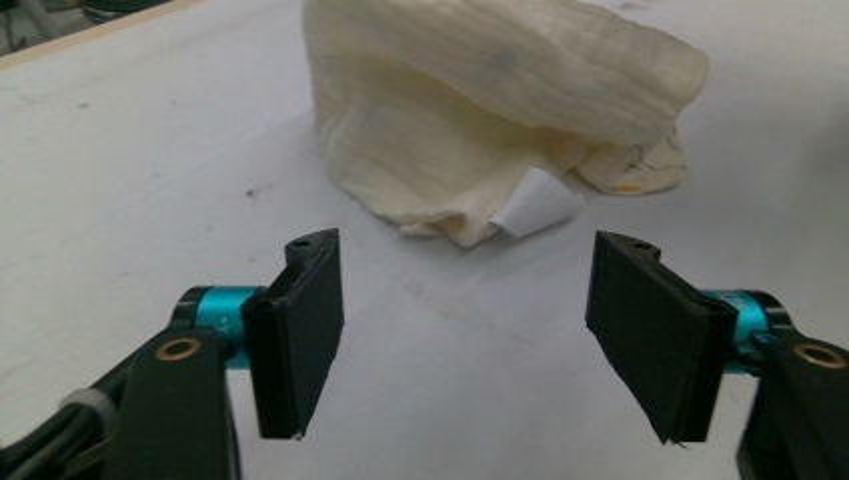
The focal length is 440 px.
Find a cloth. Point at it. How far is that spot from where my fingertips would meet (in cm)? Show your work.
Where the fingertips would meet: at (461, 268), depth ~ 11.4 cm
Cloth: at (475, 91), depth ~ 17.8 cm
Ahead = object depth - fingertip depth = 17.8 - 11.4 = 6.4 cm
Right of the fingertips ~ 1.1 cm
Down from the fingertips ~ -6.9 cm
Total distance = sqrt(ahead**2 + right**2 + down**2) = sqrt(6.4**2 + 1.1**2 + (-6.9)**2) = 9.5 cm
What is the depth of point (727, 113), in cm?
26.0
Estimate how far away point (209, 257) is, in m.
0.195
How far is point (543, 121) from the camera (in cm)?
18.4
